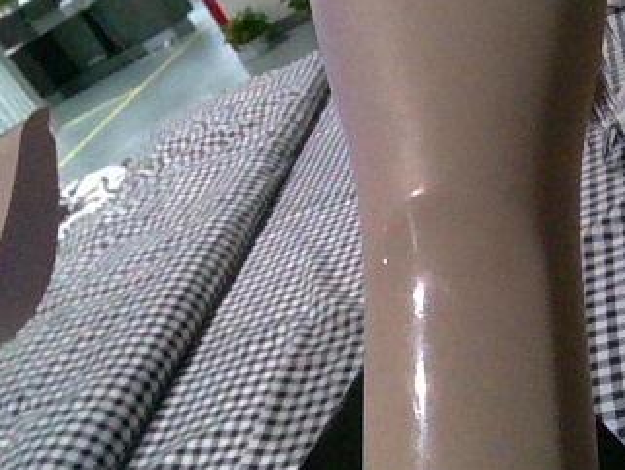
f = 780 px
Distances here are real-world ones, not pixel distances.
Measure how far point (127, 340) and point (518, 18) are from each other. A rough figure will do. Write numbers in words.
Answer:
One hundred eight centimetres.
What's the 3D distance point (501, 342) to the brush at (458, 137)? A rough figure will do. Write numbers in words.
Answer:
Two centimetres.
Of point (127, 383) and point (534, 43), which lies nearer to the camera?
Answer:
Point (534, 43).
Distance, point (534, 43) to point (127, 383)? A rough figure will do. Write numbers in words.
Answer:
One hundred two centimetres.
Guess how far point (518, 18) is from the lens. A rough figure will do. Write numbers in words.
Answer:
Eight centimetres.
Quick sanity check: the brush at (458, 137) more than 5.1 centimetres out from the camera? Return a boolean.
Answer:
True
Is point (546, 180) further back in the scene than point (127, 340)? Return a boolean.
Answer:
False
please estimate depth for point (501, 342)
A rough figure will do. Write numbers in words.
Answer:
Seven centimetres.
